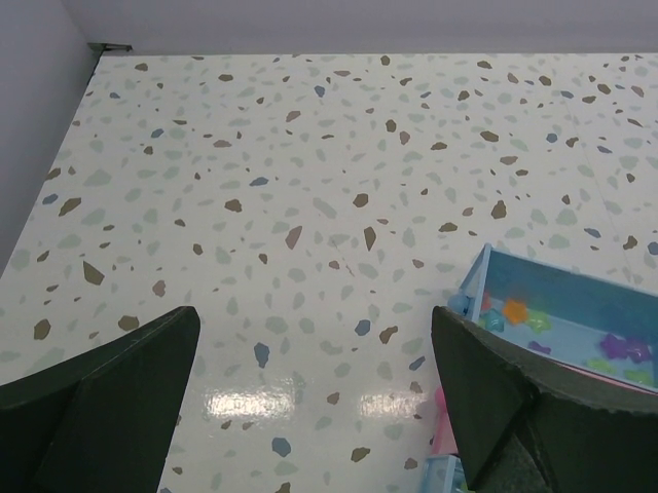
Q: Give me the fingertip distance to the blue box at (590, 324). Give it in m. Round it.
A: 0.30 m.
